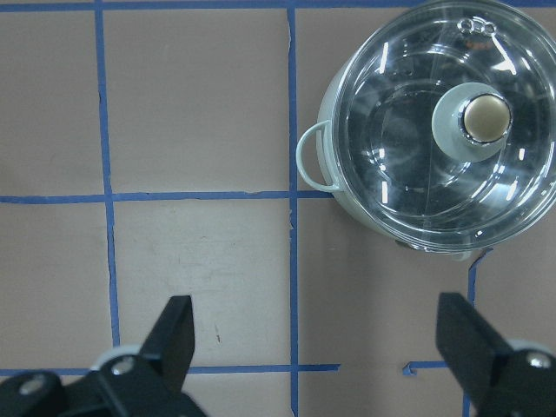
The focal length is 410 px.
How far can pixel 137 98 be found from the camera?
513 mm

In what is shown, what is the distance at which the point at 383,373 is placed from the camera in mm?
559

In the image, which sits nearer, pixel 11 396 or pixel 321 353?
pixel 11 396

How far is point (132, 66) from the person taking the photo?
0.509 meters

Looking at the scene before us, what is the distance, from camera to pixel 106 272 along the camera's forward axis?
0.536m

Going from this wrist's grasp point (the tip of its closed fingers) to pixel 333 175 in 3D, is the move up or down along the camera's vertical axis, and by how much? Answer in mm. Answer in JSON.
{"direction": "up", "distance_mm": 70}

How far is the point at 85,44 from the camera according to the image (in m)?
0.505

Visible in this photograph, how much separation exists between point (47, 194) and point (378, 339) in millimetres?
477

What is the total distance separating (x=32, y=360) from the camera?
0.547 metres

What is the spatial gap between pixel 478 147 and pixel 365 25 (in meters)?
0.249

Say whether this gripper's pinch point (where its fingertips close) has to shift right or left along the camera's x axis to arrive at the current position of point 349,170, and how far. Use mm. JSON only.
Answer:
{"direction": "right", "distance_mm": 52}

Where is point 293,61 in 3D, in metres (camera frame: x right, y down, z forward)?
(0.010, -0.184, 0.513)

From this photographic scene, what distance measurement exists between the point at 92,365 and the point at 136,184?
10.05 inches

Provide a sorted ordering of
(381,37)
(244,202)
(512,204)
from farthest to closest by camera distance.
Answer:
(244,202) > (512,204) > (381,37)

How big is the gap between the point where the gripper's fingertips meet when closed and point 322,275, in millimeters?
388

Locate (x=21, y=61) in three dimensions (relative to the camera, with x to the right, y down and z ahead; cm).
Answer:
(-33.0, -18.3, 50.5)

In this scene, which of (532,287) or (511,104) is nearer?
(511,104)

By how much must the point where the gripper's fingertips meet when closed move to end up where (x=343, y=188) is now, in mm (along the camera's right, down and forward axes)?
(46, -57, 238)

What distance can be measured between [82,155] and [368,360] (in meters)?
0.466

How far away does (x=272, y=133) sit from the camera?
521 millimetres

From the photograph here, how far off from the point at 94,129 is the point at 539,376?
53.7 centimetres

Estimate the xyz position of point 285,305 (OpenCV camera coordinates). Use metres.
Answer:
(0.000, 0.132, 0.546)

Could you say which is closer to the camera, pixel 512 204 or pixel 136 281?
pixel 512 204

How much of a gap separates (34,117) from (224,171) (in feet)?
0.817

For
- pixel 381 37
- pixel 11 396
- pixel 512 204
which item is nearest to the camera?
pixel 11 396

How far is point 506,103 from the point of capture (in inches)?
13.12

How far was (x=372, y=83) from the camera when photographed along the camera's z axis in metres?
0.422
